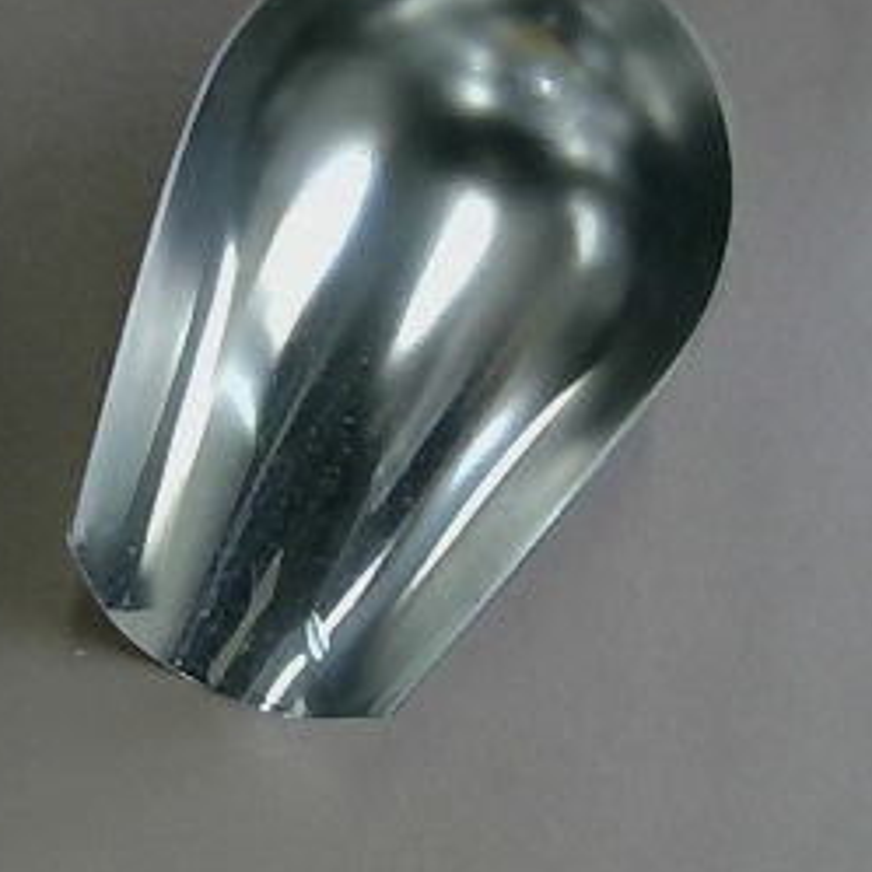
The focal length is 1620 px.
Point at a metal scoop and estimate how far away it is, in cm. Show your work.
Location: (436, 250)
Edges: (185, 129), (707, 302)
Span in the image = sqrt((707 - 185)**2 + (302 - 129)**2) = 550 px
Actual span ~ 9.6 cm
Distance = focal length * actual span / span in the image = 1620 * 9.6 / 550 = 28.3 cm
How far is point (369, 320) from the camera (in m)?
0.29
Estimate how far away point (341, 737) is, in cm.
31.6
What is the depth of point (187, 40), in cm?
31.8
